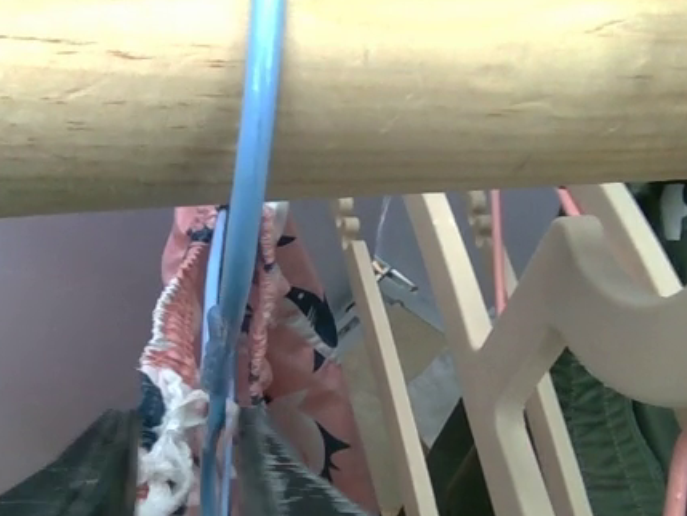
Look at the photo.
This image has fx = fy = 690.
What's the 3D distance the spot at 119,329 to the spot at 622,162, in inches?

Roughly 17.5 in

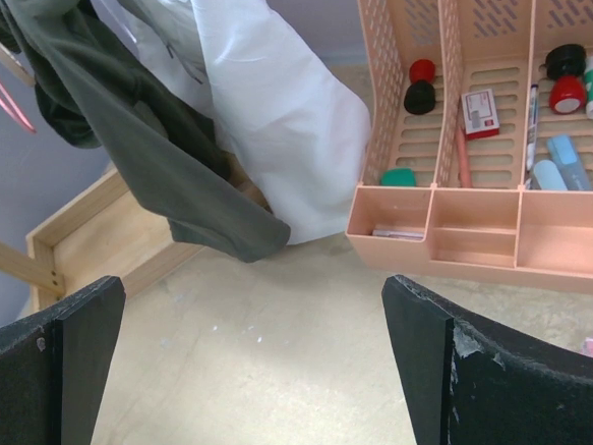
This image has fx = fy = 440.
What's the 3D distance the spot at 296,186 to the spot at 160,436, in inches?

Roughly 14.3 in

